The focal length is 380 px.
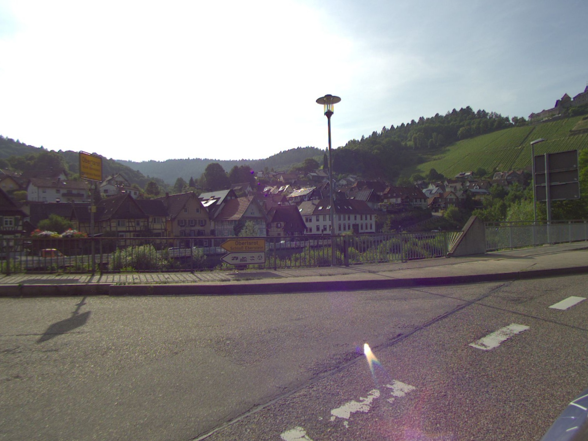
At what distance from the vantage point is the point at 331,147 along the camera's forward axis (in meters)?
11.5

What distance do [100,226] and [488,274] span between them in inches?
2688

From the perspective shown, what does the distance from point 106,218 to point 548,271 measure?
212 ft

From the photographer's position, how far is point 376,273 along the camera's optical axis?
926cm

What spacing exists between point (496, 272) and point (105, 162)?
10.3 m

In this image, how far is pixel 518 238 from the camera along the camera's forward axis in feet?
54.8

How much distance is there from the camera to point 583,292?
7.64m

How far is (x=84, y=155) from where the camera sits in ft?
29.8

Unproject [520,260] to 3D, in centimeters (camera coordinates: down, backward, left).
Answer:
(116, -1184, -694)

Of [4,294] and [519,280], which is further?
[519,280]

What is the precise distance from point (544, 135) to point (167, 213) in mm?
63035

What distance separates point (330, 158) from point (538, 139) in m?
13.1

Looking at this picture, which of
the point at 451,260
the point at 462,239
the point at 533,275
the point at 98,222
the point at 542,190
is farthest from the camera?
the point at 98,222

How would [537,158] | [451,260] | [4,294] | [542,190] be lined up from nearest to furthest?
1. [4,294]
2. [451,260]
3. [537,158]
4. [542,190]

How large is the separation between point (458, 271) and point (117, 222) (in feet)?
226

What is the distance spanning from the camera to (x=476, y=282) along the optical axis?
8990mm

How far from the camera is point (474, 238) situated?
14.6m

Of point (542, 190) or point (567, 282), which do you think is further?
point (542, 190)

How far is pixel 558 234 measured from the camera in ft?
63.2

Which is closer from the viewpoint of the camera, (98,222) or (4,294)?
(4,294)

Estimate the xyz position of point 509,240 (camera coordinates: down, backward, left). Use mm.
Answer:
(819, -16313, -9093)

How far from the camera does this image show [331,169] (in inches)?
453

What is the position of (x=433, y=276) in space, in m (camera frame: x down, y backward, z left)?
(1.27, -9.02, -3.27)
